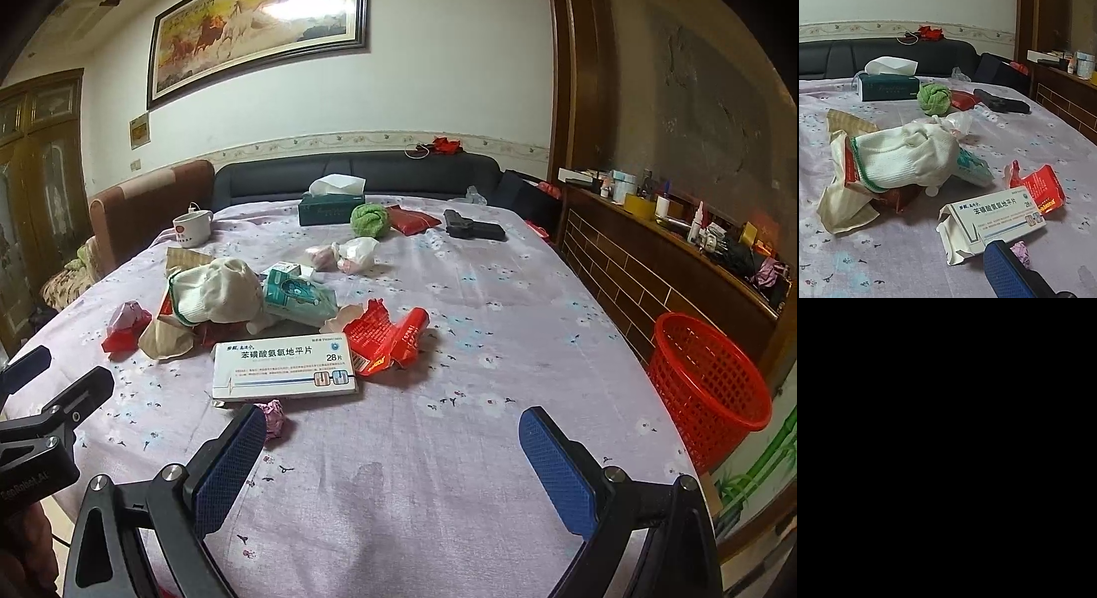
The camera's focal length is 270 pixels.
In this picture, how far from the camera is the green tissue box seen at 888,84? 619 millimetres
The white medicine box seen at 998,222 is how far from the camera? 228 millimetres
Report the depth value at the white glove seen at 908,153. 237 millimetres
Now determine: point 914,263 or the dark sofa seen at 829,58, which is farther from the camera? The dark sofa seen at 829,58
